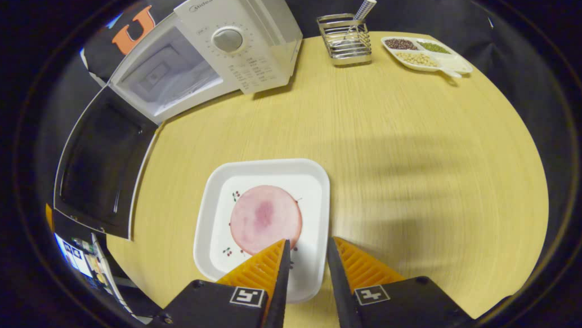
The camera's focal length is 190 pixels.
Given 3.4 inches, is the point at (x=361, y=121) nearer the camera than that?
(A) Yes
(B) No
B
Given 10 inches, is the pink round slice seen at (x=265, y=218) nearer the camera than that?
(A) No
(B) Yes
B
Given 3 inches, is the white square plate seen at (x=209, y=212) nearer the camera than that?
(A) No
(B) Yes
A
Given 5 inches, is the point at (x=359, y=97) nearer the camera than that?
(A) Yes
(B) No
B
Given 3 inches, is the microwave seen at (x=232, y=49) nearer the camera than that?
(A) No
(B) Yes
A
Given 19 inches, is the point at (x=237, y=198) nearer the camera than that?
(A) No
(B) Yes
B
